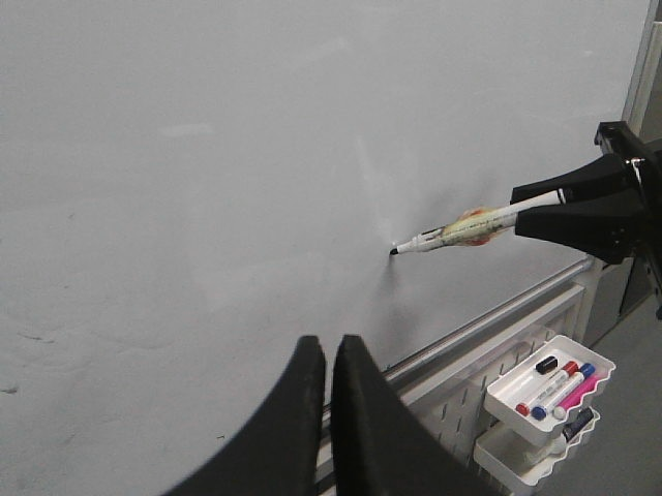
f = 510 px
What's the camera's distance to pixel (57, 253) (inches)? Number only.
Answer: 9.3
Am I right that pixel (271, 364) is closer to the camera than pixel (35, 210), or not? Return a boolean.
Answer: false
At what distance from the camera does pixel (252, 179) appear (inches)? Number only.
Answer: 11.6
